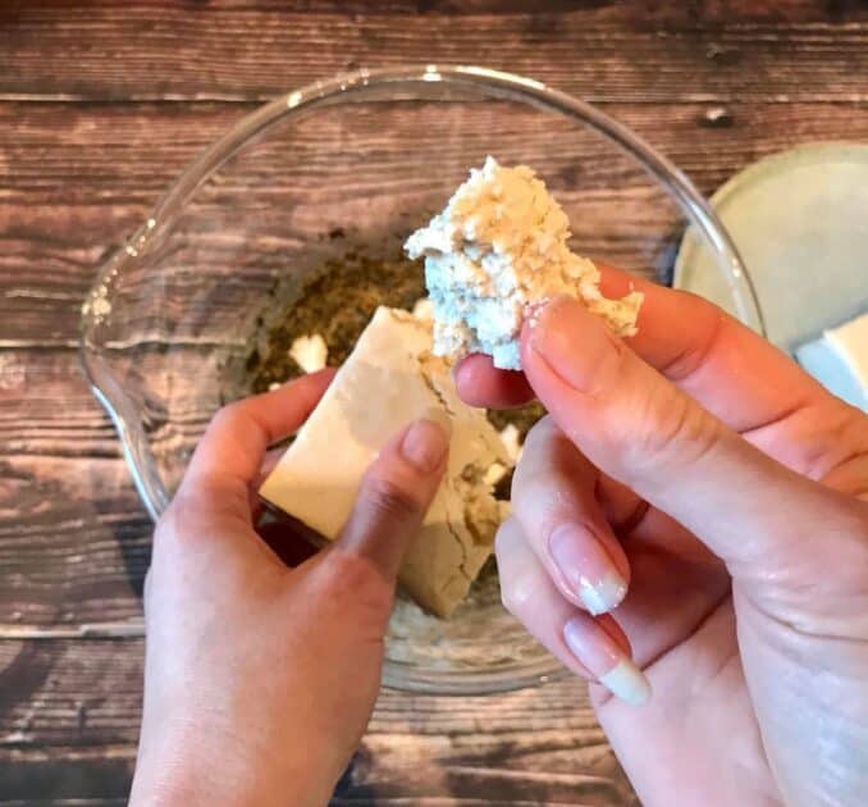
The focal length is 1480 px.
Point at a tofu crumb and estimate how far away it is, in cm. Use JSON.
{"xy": [505, 264], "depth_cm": 33.5}
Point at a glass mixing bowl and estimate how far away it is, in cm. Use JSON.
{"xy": [343, 209], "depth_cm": 51.8}
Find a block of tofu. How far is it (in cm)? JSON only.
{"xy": [368, 425], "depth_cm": 45.8}
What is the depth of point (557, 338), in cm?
32.9
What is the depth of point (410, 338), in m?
0.46
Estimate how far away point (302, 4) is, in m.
0.53
